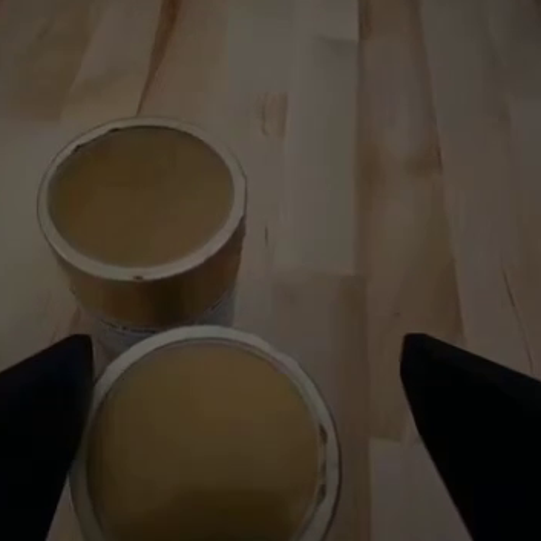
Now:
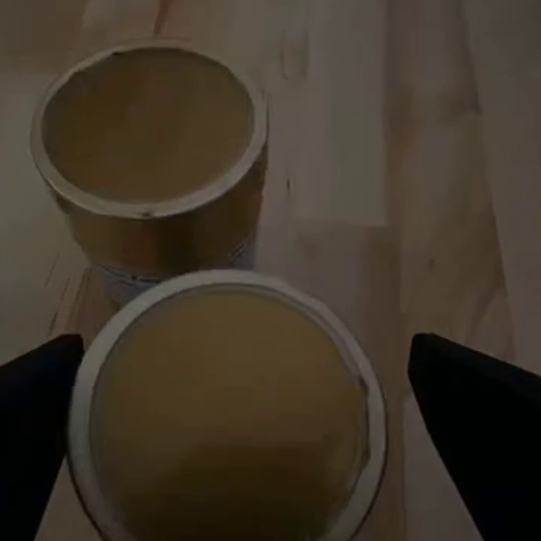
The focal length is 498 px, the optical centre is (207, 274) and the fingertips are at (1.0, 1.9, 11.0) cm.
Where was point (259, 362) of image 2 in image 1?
[234, 413]
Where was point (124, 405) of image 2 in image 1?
[118, 448]
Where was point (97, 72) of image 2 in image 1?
[96, 147]
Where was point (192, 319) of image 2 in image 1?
[177, 373]
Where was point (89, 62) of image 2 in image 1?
[89, 137]
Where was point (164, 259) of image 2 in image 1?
[153, 314]
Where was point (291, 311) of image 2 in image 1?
[263, 363]
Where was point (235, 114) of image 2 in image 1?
[217, 189]
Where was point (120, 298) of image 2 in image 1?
[110, 343]
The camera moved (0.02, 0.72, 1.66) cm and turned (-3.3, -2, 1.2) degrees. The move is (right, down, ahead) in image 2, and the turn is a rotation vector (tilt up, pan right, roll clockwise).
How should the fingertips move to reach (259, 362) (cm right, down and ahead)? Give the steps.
In image 1: (234, 413)
Lens distortion: small
With the camera's turn undone = (234, 413) rotated by (3.3, 2, -1.2) degrees = (254, 382)
Shift in y = 382 − 362 = 20 px
Pixels from centre = 382 − 274 = 108 px
Depth = (focal length × move down − pixels from centre × move ahead) ÷ shift = (498 × 0.72 − 108 × 1.66) ÷ 20 = (358.56 − 179.28) ÷ 20 = 179.28 ÷ 20 = 9.0 cm
Right of the camera = (x − centre x) × depth ÷ focal length = (259 − 207) × 9.0 ÷ 498 = 0.9 cm
Down from the camera = (y − centre y) × depth ÷ focal length = (362 − 274) × 9.0 ÷ 498 = 1.6 cm
From the fingertips = (right, down, depth) − fingertips = (0.9, 1.6, 9.0) − (1.0, 1.9, 11.0) = (-0.1, -0.3, -2.0) cm
Between the fingers? yes
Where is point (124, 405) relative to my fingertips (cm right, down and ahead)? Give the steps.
In image 1: (118, 448)
Lens distortion: small, but the parallax is too slight for a reliable depth
Depth by eye ≈ 9.2 cm
Right of the camera = (x − centre x) × depth ÷ focal length = (124 − 207) × 9.2 ÷ 498 = -1.5 cm
Down from the camera = (y − centre y) × depth ÷ focal length = (405 − 274) × 9.2 ÷ 498 = 2.4 cm
From the fingertips = (right, down, depth) − fingertips = (-1.5, 2.4, 9.2) − (1.0, 1.9, 11.0) = (-2.5, 0.5, -1.8) cm
Between the fingers? maybe
